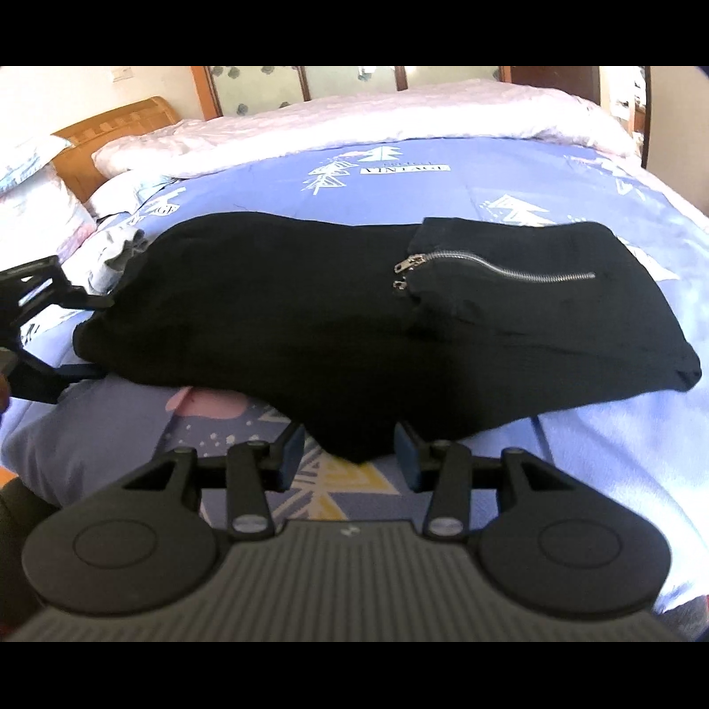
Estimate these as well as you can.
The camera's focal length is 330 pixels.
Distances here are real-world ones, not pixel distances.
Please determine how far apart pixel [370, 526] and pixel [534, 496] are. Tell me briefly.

0.037 m or so.

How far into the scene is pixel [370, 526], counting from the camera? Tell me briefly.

That's 0.058 m.

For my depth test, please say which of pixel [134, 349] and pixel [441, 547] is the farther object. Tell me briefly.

The farther one is pixel [134, 349].

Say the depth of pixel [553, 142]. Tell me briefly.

It's roughly 0.605 m from the lens.

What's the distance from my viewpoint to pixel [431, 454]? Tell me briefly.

0.097 m from the camera.

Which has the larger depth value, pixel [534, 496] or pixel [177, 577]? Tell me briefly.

Probably pixel [534, 496].

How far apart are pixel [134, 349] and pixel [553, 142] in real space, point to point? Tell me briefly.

~0.979 m

